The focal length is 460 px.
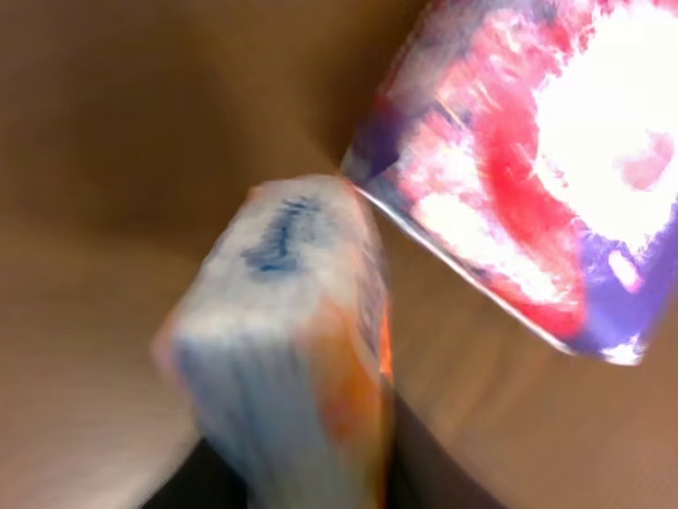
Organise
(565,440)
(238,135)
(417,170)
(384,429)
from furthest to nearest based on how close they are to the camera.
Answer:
1. (565,440)
2. (238,135)
3. (417,170)
4. (384,429)

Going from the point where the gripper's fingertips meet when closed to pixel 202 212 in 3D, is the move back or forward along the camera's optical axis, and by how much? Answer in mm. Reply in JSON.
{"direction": "forward", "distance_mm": 69}

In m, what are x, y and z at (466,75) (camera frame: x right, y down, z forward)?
(0.037, -0.053, 0.138)

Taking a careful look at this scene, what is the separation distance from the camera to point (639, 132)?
154 millimetres

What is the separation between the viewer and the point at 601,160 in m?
0.150

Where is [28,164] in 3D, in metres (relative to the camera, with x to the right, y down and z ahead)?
(-0.103, -0.030, 0.143)

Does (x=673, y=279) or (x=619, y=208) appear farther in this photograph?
(x=673, y=279)

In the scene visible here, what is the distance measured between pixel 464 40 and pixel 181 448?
16.7cm

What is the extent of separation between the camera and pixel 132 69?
154mm

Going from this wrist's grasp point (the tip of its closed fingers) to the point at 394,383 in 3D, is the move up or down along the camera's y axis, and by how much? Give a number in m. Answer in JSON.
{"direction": "down", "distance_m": 0.019}

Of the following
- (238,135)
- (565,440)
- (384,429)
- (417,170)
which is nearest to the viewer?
(384,429)

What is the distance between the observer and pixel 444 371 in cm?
20.2

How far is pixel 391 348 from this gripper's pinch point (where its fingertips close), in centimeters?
10.2

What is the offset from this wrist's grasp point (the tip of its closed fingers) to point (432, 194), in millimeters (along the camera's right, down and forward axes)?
(36, -52, 44)

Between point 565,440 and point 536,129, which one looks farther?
point 565,440

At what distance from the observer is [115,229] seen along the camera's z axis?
15.3cm

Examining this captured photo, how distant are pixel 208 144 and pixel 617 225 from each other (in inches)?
5.52

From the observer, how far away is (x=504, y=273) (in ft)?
0.503

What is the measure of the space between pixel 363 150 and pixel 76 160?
9.7 cm

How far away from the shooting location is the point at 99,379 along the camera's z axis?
0.152 m

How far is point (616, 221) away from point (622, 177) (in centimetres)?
1.4

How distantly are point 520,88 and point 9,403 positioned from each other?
0.630 ft

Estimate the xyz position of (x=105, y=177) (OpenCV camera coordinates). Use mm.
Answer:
(-81, -27, 152)

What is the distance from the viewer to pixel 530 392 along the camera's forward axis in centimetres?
21.9

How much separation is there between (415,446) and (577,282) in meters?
0.113

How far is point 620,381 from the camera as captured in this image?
0.239m
